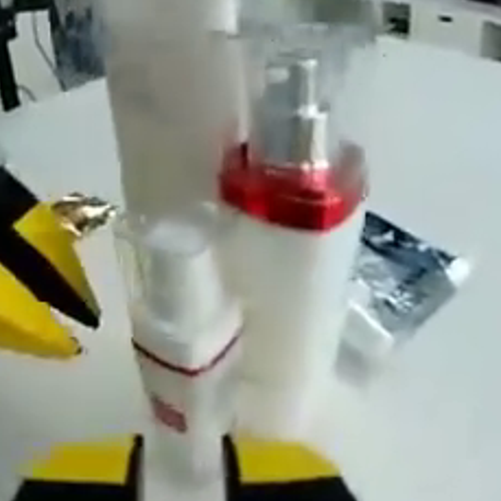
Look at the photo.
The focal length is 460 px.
camera to the small white bottle at pixel <187, 324> distance pls -> 4.8 in
Estimate the small white bottle at pixel <187, 324>'s real width, not how big it looks in the image. -> 1.2 in
